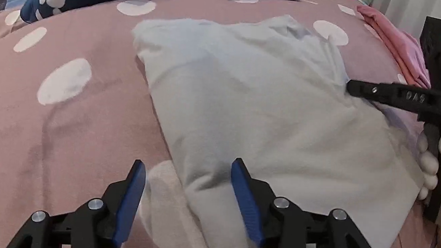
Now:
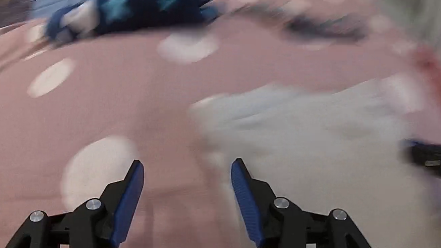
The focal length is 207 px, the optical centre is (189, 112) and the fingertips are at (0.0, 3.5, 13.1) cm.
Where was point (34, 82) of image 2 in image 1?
[16, 44]
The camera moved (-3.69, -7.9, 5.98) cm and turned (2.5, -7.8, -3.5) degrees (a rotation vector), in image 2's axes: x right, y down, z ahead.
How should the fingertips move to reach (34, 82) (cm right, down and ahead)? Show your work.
Same point in image 1: (16, 44)
Lens distortion: too large to triangulate
Depth ≈ 23.8 cm
Right of the camera ≈ -22.7 cm
Down from the camera ≈ -4.4 cm
From the fingertips = (right, down, depth) − fingertips = (-22.7, -4.4, 23.8) − (0.0, 3.5, 13.1) = (-22.7, -7.9, 10.7) cm
Would the fingertips close on that exact spot? no
